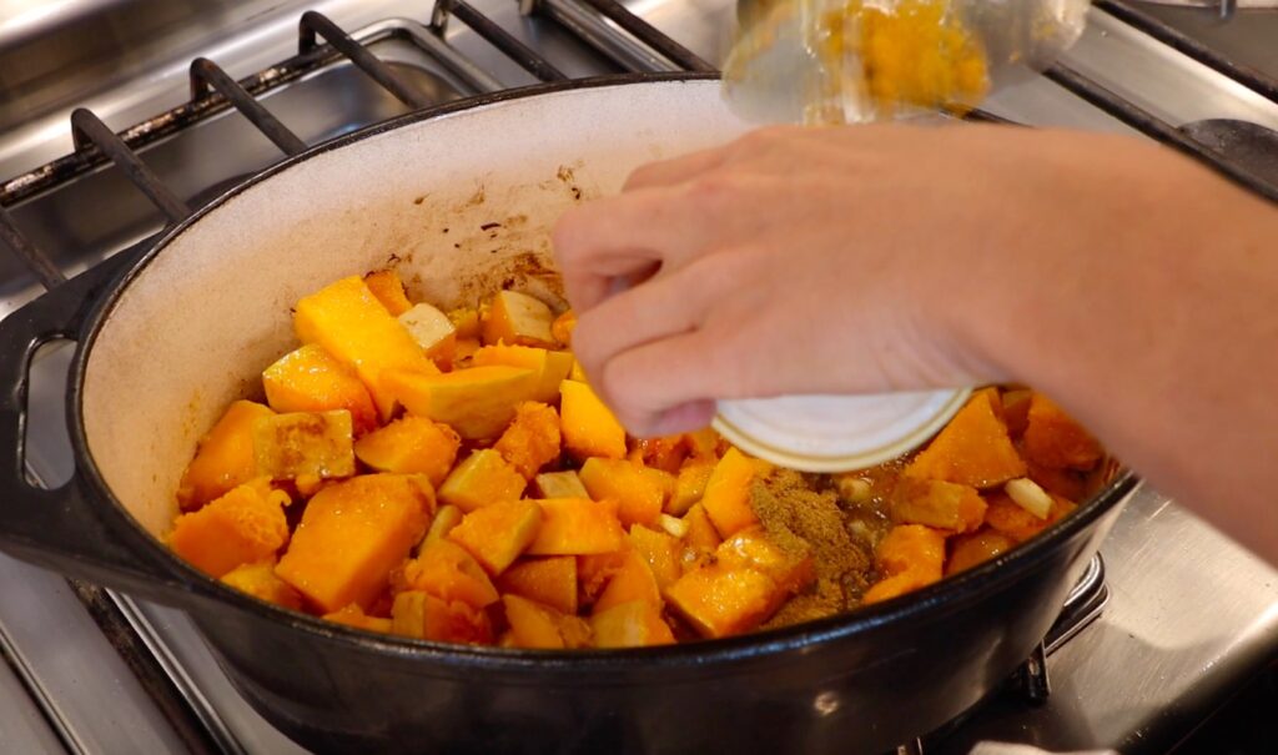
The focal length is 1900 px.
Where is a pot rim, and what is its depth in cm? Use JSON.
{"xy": [496, 654], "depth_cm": 51.3}
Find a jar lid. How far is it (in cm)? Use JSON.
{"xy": [838, 427], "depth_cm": 57.6}
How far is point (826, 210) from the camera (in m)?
0.491
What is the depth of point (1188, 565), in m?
0.696
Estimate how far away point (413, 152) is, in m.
0.728
